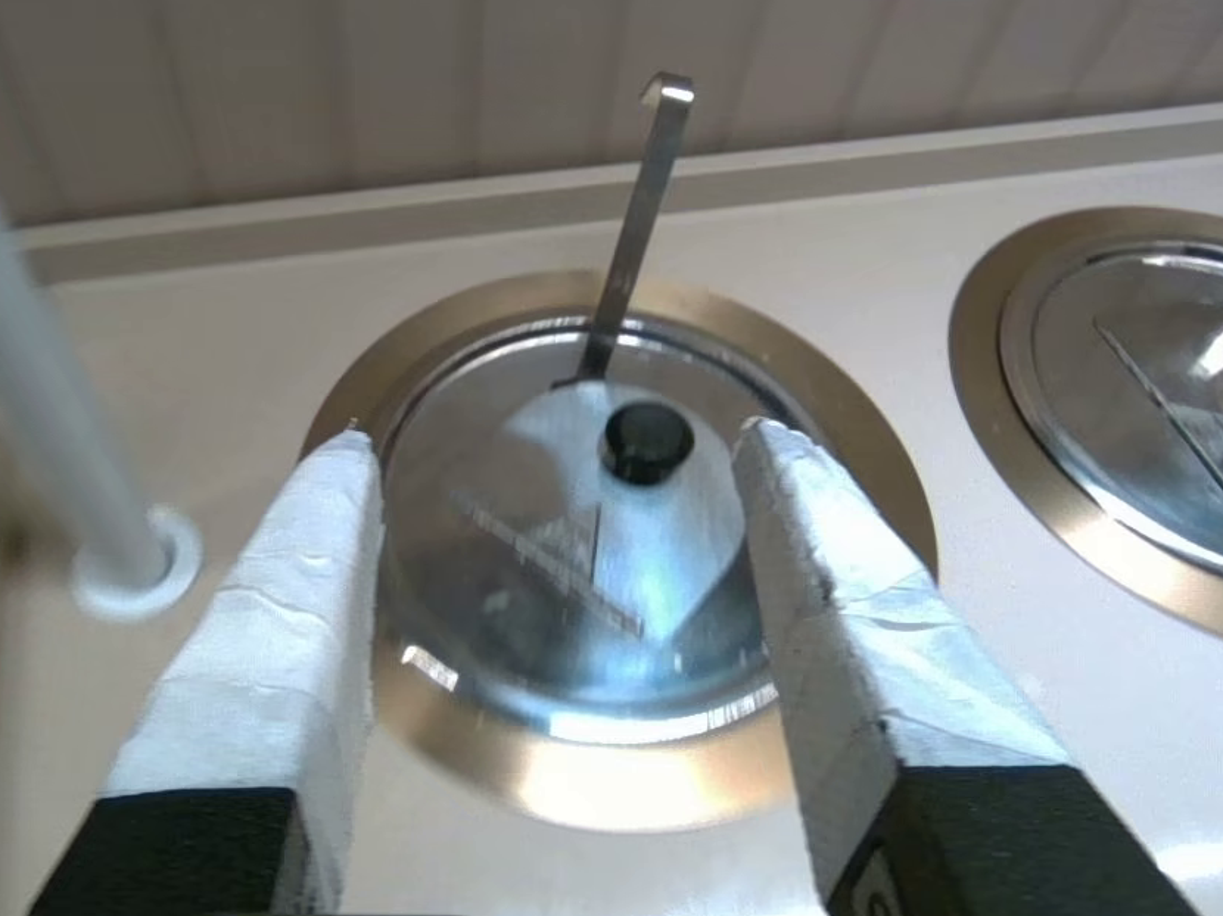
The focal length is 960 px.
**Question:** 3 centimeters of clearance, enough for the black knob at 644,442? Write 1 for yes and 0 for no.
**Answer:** 0

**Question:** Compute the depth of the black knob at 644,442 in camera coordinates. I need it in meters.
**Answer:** 0.466

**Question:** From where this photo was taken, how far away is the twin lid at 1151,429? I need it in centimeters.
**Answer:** 49.5

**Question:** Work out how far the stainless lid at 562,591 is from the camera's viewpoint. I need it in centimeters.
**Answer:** 44.8

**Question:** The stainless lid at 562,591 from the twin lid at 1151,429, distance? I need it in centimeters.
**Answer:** 32.6

